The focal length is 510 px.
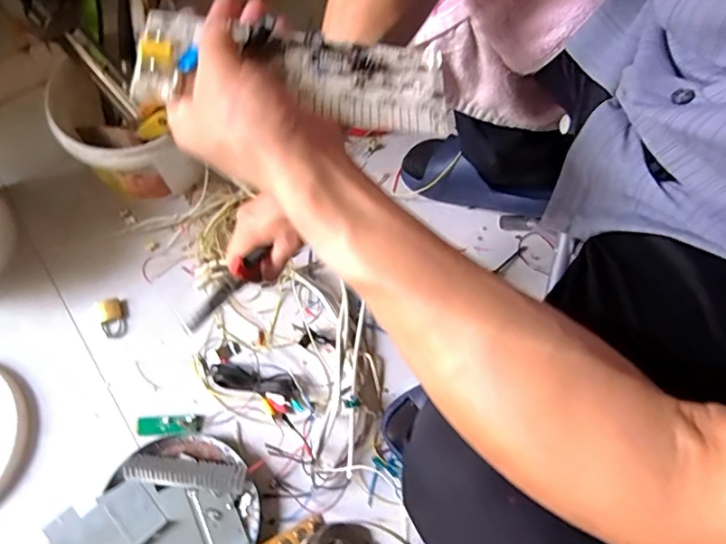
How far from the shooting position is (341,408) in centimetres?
68.7

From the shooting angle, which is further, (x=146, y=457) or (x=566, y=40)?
(x=146, y=457)

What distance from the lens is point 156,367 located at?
724 millimetres

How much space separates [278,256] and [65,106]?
1.587 feet

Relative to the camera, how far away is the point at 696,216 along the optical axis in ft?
1.28

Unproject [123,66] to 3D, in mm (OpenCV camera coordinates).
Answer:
(-356, -305, 737)

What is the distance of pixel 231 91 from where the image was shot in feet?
0.87

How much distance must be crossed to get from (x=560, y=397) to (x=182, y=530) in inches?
22.42

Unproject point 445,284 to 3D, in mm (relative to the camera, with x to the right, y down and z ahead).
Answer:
(39, 6, 252)

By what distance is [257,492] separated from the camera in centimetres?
66.1

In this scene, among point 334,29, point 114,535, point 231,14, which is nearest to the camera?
point 231,14

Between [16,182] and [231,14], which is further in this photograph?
[16,182]

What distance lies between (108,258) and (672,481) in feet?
2.51

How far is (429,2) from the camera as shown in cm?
43.9

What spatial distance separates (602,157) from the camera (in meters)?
0.44

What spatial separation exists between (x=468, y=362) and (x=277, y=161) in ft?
0.46

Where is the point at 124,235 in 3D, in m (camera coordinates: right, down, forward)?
(-0.379, -0.058, 0.788)

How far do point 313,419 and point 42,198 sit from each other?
590 millimetres

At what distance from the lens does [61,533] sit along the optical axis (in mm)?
592

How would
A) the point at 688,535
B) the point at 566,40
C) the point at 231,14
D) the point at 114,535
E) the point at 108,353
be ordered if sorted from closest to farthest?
the point at 688,535
the point at 231,14
the point at 566,40
the point at 114,535
the point at 108,353

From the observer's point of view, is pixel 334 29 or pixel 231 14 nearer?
pixel 231 14

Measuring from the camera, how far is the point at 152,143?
69.6cm
